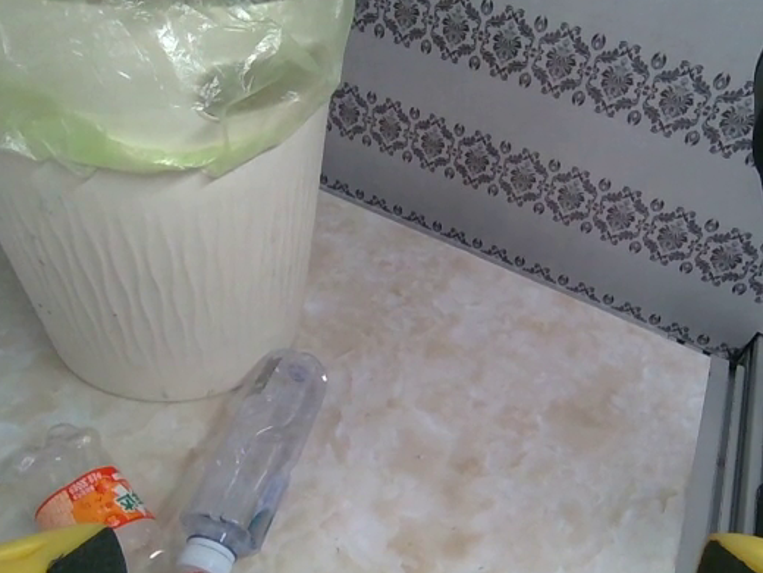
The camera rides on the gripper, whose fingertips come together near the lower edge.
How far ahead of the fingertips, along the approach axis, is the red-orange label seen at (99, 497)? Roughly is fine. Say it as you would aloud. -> twenty centimetres
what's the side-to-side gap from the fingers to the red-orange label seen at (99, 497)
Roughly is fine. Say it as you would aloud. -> left: nineteen centimetres
